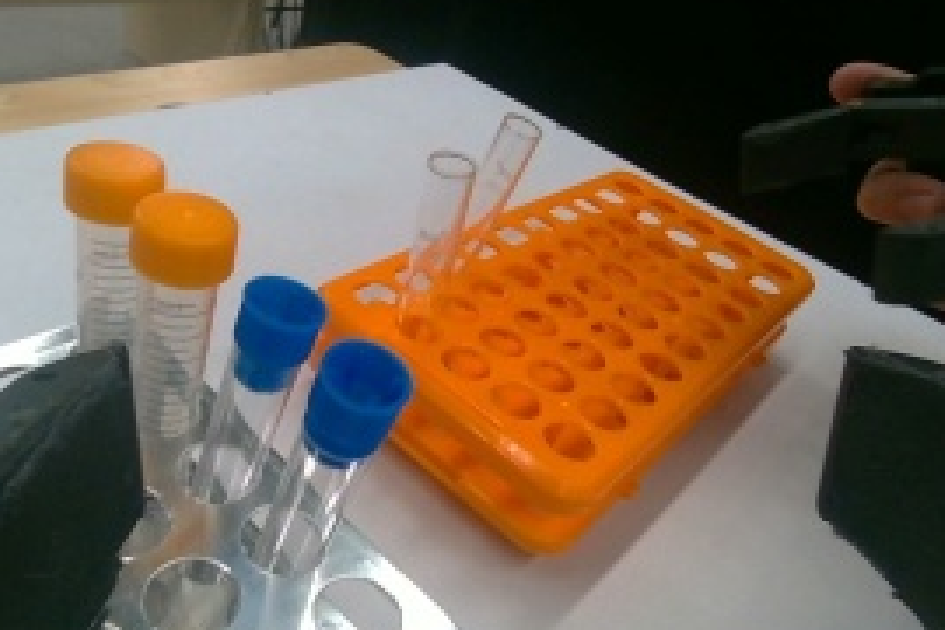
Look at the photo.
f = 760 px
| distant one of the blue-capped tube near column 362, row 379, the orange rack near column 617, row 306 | The orange rack. |
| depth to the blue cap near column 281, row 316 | 14.2 cm. |
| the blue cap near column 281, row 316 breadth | 1.6 cm. |
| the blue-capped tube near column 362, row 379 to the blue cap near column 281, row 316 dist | 2.2 cm. |
